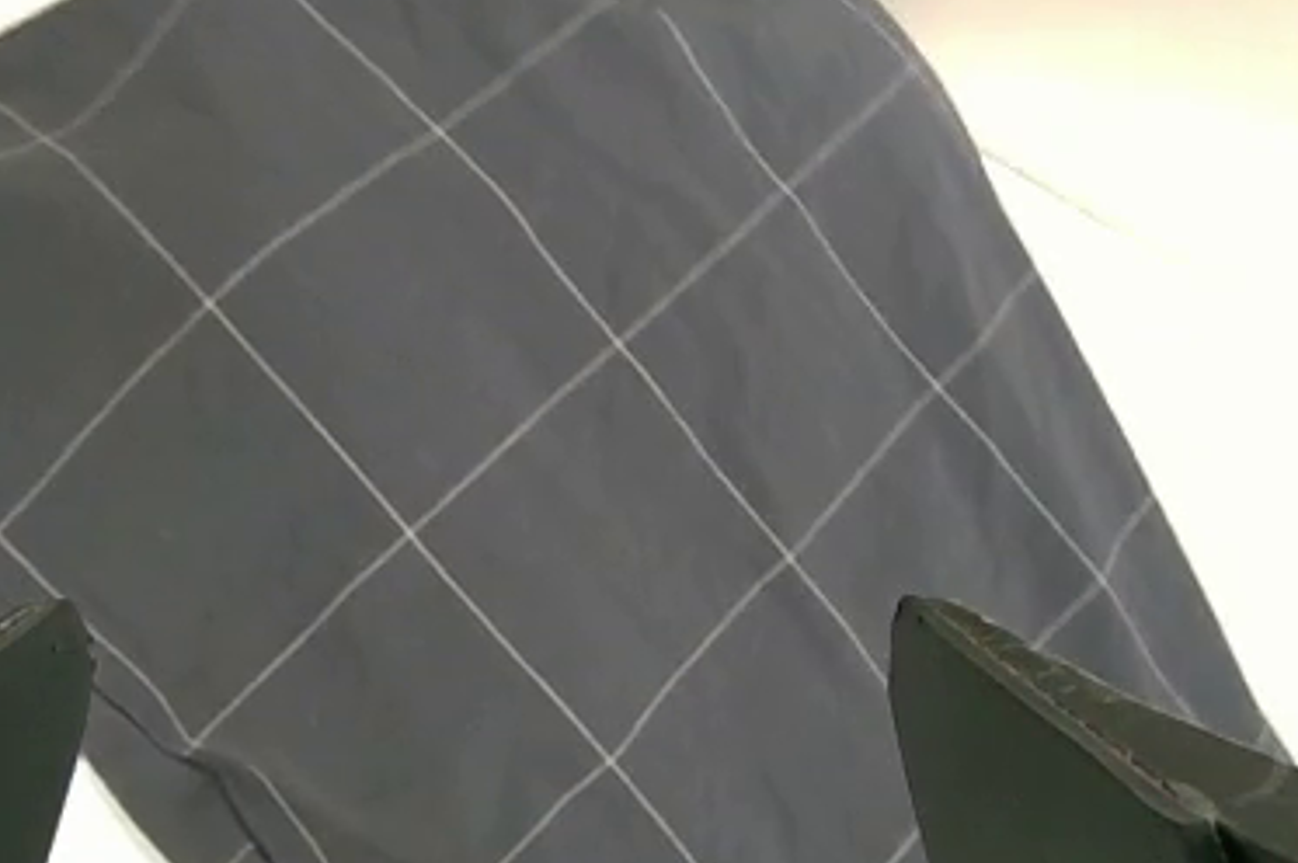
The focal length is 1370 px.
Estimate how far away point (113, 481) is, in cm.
40.3
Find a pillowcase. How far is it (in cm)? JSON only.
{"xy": [457, 499], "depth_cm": 40.9}
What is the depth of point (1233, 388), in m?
0.719
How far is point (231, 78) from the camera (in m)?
0.429
